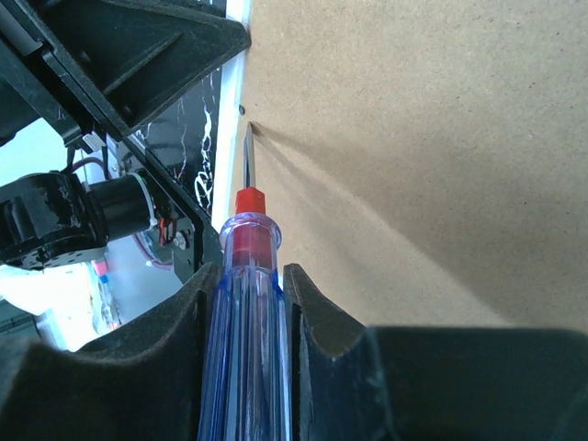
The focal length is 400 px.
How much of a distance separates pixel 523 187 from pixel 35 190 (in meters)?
0.361

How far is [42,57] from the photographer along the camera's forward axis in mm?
161

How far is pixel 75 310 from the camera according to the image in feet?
2.985

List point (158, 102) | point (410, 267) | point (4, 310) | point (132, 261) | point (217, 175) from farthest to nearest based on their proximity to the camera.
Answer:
point (4, 310), point (132, 261), point (217, 175), point (158, 102), point (410, 267)

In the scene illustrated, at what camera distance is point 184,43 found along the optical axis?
193mm

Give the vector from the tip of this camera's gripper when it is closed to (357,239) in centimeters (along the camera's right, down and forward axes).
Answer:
(4.7, -1.0, 4.5)

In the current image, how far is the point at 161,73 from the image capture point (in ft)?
0.640

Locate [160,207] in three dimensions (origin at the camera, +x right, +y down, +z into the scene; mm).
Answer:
(-138, -14, 403)

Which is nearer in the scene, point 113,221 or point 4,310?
point 113,221

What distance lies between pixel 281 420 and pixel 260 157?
16.6 cm

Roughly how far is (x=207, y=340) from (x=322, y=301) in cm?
3.6

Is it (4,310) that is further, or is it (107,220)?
(4,310)

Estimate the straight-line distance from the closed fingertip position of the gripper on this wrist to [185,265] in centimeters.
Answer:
28.6

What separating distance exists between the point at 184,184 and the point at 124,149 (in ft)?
0.468

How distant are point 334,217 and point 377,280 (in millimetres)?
37

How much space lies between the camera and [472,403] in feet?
0.102

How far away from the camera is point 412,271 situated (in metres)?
0.174

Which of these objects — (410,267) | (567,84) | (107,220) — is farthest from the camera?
(107,220)

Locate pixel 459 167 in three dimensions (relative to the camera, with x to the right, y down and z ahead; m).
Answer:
(0.058, -0.019, 0.143)

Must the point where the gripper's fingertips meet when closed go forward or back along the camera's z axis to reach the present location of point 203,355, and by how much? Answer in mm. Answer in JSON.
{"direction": "back", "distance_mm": 40}

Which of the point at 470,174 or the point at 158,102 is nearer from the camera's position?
the point at 470,174

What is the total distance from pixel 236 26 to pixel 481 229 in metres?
0.151

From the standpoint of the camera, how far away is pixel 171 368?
0.241 ft

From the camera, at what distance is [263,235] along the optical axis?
0.471 feet

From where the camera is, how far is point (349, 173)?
18.5cm

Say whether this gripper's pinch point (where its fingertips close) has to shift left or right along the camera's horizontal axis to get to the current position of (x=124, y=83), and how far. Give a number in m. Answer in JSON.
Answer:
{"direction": "left", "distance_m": 0.066}

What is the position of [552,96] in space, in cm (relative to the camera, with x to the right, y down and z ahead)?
(7.3, -3.5, 11.6)
